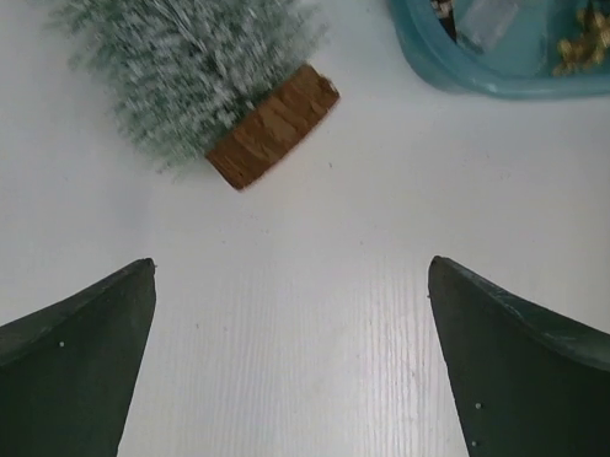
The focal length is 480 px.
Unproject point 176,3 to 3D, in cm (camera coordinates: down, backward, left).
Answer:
(-13.7, -28.2, 7.8)

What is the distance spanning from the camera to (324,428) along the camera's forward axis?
354 mm

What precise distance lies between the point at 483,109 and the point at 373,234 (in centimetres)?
14.1

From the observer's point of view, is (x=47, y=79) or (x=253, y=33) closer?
(x=253, y=33)

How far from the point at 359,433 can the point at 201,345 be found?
134mm

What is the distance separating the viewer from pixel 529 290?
1.288ft

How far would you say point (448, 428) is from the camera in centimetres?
37.3

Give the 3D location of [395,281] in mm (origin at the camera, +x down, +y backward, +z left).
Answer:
(40, -369, -69)

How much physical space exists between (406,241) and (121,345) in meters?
0.280

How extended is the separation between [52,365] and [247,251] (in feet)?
0.855

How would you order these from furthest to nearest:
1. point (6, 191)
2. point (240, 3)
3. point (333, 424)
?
point (333, 424), point (6, 191), point (240, 3)

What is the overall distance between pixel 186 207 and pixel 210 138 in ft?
0.212

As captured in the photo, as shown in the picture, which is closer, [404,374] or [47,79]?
[47,79]

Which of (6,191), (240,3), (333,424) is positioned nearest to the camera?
(240,3)

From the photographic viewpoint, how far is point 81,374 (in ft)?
0.325

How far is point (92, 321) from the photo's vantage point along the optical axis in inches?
4.11

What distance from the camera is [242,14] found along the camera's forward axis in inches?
11.25

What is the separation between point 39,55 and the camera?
1.063ft

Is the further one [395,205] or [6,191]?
[395,205]

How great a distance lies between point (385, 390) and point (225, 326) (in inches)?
5.11

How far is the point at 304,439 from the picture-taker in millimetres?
351

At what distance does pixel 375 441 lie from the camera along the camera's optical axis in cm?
36.1

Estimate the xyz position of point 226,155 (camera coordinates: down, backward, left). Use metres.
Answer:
(-0.045, -0.286, 0.047)
